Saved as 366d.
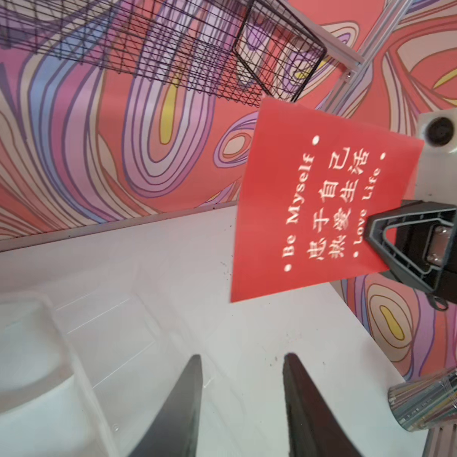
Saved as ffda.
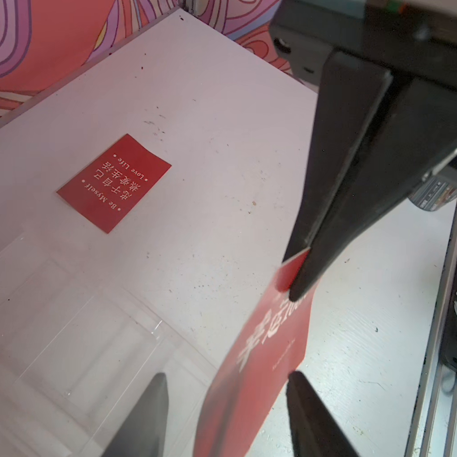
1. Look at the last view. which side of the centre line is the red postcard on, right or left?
Left.
